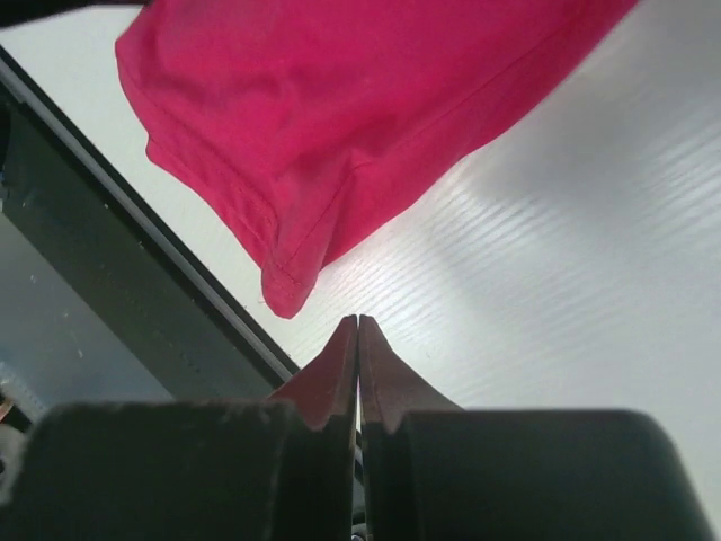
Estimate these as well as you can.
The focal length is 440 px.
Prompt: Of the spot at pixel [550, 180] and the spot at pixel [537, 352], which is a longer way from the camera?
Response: spot at pixel [537, 352]

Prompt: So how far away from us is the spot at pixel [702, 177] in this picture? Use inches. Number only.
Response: 6.1

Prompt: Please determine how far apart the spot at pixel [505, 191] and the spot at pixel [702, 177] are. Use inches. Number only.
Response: 2.7

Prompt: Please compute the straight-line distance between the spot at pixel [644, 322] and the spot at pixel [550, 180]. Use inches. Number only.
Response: 3.0

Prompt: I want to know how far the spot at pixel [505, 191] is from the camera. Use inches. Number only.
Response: 7.4

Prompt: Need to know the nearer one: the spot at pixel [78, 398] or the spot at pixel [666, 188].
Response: spot at pixel [666, 188]

